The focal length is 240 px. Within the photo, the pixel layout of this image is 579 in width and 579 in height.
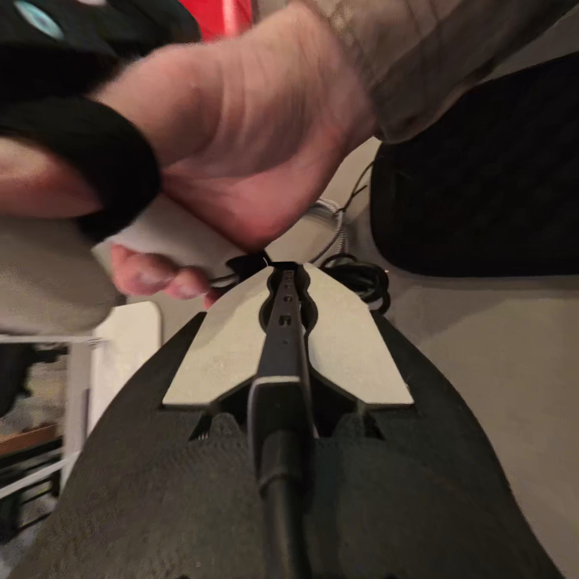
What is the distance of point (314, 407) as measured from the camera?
0.075 meters

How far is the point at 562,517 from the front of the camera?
13.6cm

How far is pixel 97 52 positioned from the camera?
65mm

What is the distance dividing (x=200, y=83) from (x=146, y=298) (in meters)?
0.329

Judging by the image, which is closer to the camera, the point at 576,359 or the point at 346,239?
the point at 576,359

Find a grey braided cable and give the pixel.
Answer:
[340, 225]

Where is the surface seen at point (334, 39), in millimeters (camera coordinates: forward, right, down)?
(97, 18, -100)

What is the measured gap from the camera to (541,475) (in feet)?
0.465

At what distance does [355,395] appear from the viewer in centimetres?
6.4

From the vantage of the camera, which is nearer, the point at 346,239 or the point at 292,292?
the point at 292,292

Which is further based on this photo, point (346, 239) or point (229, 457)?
point (346, 239)

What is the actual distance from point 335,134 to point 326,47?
0.031m

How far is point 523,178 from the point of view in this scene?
5.68 inches

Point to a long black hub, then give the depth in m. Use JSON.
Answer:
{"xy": [283, 319], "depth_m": 0.076}

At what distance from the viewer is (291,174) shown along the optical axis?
12.0 centimetres

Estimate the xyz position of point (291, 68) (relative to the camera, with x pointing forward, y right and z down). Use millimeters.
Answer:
(94, 1, -86)

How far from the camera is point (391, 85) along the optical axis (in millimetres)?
110

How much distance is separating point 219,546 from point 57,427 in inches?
114.55

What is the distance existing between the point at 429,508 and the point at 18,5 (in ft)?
0.426
